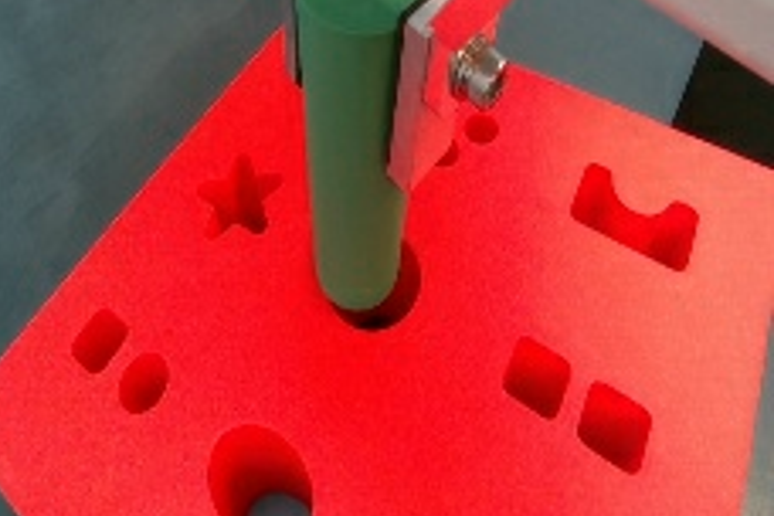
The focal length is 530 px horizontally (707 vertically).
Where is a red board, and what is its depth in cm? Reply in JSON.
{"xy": [555, 439], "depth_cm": 16.3}
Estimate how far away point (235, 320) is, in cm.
19.7
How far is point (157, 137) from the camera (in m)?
0.297
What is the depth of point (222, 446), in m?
0.177
